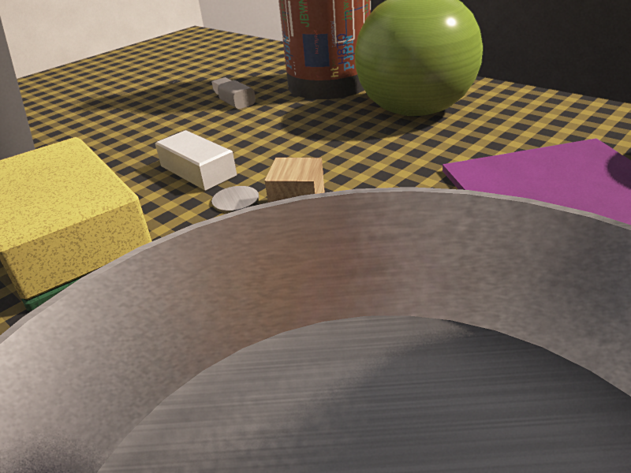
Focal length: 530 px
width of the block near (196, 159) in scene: 27 mm
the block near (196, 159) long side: 53 mm
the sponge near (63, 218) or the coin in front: The sponge
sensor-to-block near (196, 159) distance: 298 mm
